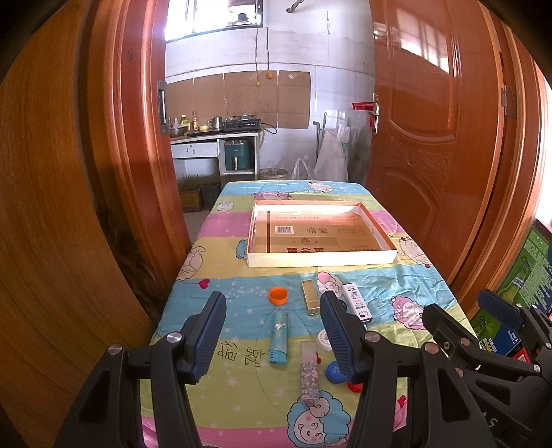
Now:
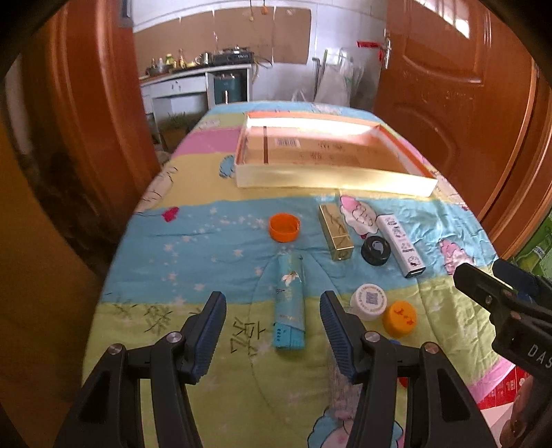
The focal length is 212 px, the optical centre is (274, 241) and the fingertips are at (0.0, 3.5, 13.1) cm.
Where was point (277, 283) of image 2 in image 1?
[272, 328]
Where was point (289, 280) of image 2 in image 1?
[279, 326]
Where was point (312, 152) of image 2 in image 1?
[302, 237]
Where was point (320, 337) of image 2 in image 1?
[296, 358]
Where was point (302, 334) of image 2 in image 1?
[285, 355]
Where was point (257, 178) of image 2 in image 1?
[262, 262]
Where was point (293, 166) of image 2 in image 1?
[286, 254]
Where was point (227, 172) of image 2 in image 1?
[241, 255]
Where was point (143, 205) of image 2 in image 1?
[182, 274]
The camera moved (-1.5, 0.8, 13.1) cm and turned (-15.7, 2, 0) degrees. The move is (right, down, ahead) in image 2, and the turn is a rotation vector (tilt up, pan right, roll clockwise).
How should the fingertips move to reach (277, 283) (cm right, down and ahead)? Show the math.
Same point in image 1: (272, 328)
Lens distortion: too large to triangulate
Depth ≈ 17.3 cm
Right of the camera = (x − centre x) × depth ÷ focal length = (277 − 274) × 17.3 ÷ 212 = 0.2 cm
Down from the camera = (y − centre y) × depth ÷ focal length = (283 − 241) × 17.3 ÷ 212 = 3.4 cm
Offset = (right, down, depth) − fingertips = (0.2, 3.4, 17.3) − (0.0, 3.5, 13.1) = (0.2, -0.1, 4.2) cm
Would the fingertips close on that exact spot? no
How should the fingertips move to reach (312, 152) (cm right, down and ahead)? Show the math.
Same point in image 1: (302, 237)
Lens distortion: too large to triangulate
Depth ≈ 31.5 cm
Right of the camera ≈ 6.2 cm
Down from the camera ≈ -14.3 cm
Offset = (right, down, depth) − fingertips = (6.2, -14.3, 31.5) − (0.0, 3.5, 13.1) = (6.2, -17.8, 18.4) cm
Would the fingertips close on that exact spot? no
